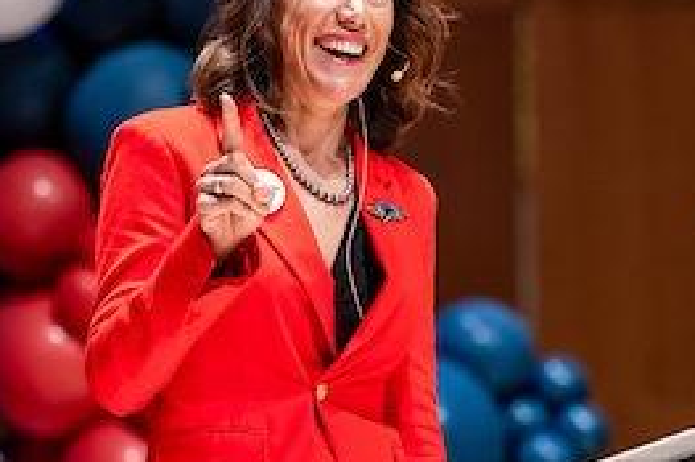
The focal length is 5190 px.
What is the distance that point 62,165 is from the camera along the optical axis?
1019cm

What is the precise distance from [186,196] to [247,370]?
0.19 m

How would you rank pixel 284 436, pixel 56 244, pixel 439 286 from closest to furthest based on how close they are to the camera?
pixel 284 436, pixel 56 244, pixel 439 286

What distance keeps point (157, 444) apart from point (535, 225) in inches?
378

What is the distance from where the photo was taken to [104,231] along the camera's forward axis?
518 cm

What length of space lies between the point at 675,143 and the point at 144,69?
494 centimetres

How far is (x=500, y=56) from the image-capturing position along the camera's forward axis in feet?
48.4

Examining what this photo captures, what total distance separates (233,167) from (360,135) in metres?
0.81

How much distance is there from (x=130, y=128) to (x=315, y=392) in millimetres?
322

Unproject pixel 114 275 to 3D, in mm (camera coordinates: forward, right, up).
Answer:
(5073, -227, -44)

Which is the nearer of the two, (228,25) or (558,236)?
(228,25)

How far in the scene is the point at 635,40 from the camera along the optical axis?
1485cm

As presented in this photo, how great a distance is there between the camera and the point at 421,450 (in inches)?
216

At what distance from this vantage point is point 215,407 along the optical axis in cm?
508

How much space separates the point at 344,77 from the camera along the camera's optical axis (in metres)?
5.33

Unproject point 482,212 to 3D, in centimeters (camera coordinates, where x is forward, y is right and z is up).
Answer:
(1460, 38, 5)

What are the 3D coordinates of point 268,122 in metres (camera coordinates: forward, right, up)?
(5.39, -0.08, 0.11)

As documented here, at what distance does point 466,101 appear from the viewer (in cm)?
1454

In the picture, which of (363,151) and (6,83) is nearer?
(363,151)

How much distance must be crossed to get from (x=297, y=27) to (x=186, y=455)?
53 centimetres

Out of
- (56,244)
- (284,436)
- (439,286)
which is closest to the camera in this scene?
(284,436)

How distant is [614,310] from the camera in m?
14.7

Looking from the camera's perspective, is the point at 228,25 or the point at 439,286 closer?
the point at 228,25
